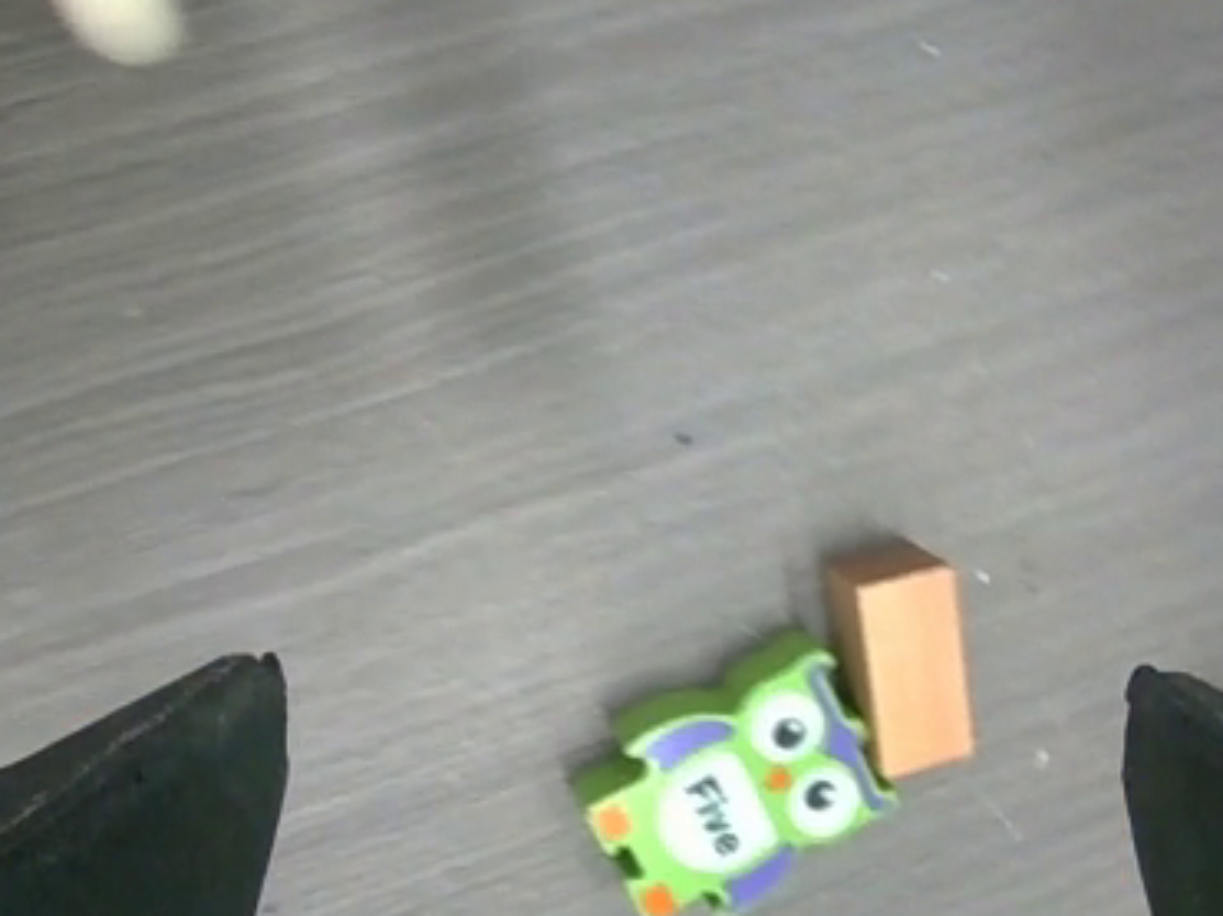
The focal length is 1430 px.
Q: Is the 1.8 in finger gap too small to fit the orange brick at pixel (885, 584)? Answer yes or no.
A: no
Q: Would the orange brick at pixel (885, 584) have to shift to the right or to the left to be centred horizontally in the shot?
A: left
